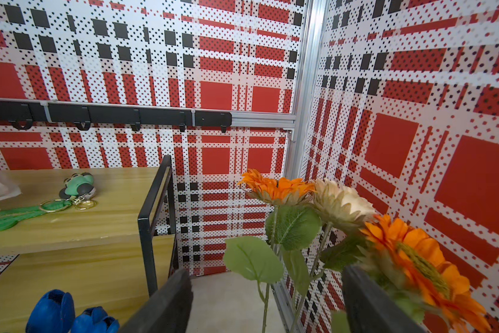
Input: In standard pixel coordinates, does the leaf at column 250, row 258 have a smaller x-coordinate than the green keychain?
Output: No
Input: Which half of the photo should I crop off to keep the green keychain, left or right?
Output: Right
